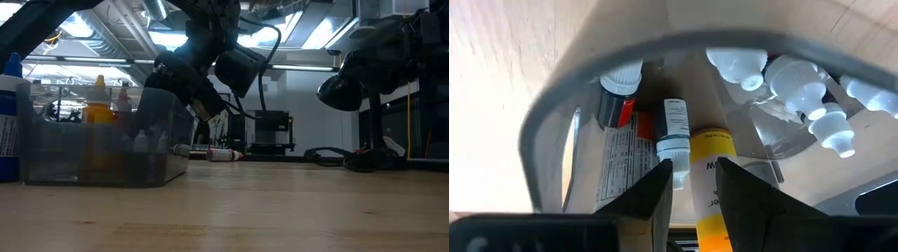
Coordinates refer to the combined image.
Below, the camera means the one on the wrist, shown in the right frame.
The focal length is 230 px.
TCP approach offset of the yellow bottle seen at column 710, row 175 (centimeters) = 2.4
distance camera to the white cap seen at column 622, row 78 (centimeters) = 9.7
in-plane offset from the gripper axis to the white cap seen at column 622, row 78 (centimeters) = 3.3 to the left and 4.2 up
